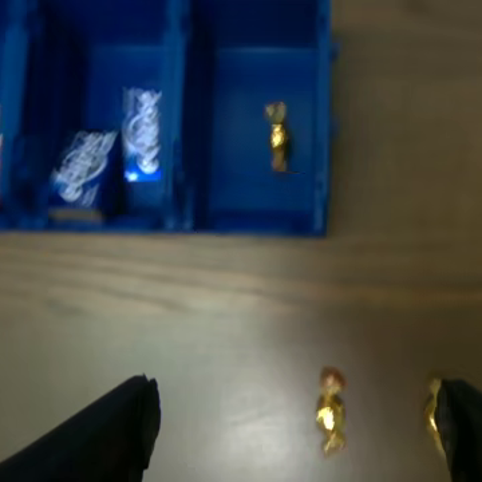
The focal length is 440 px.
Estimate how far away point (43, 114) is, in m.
0.290
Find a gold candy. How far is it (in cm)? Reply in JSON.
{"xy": [330, 406], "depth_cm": 32.5}
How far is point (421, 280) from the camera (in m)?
0.340
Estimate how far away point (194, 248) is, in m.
0.338
